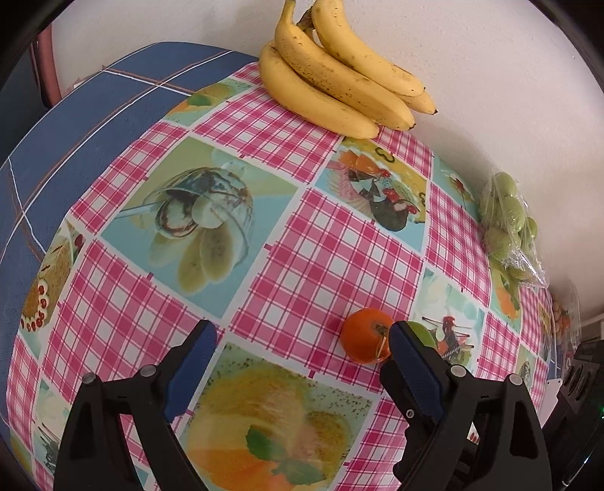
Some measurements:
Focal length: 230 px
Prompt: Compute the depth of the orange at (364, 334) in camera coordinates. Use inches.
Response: 5 inches

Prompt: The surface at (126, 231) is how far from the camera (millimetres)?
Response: 133 millimetres

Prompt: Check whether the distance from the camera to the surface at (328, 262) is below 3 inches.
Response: no

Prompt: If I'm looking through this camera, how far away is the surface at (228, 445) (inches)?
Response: 4 inches

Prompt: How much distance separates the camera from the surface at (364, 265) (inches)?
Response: 7 inches

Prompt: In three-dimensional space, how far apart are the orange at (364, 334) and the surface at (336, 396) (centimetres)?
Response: 5 centimetres

